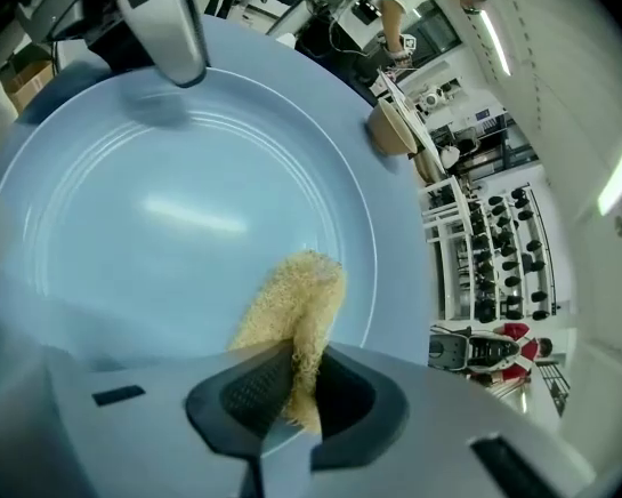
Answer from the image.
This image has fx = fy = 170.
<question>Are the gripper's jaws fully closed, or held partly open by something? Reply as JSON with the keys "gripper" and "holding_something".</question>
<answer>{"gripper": "partly open", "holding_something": true}</answer>
<question>depth from camera for the sponge at pixel x=295, y=300
Reply in plain English.</question>
<answer>Somewhere near 11.4 cm.</answer>
<question>Who's closer to the camera, the surface at x=321, y=283 or the surface at x=299, y=218? Reply in plain English.</question>
<answer>The surface at x=321, y=283 is closer to the camera.</answer>
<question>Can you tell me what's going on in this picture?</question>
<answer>A gripper with dark jaws holds a tan, rough-textured scrubber against a big blue plate, with a second gripper at the plate's edge and a bright, busy workroom in the background.</answer>
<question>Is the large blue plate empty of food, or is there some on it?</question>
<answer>The blue plate has no food on it.</answer>
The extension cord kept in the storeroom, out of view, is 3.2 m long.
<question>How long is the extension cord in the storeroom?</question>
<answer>The extension cord is 3.2 m long.</answer>
